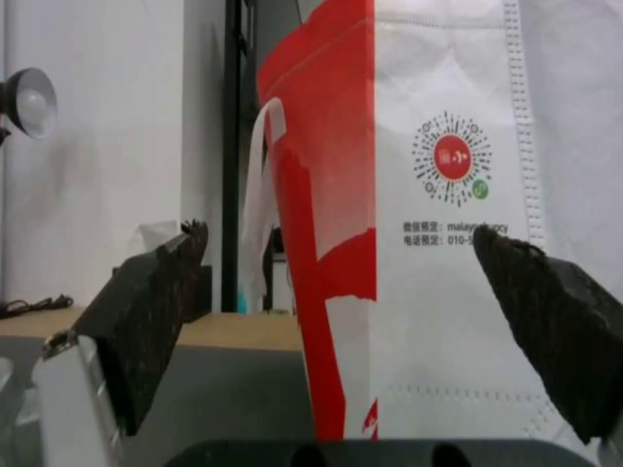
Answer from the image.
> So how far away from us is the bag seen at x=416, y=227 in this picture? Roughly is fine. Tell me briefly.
It's about 18 centimeters away.
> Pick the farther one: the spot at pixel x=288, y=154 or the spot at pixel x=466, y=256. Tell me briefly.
The spot at pixel x=288, y=154 is farther.
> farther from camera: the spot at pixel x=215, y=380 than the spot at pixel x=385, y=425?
Yep
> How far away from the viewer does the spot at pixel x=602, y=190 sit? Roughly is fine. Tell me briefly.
The spot at pixel x=602, y=190 sits about 17 centimeters away.
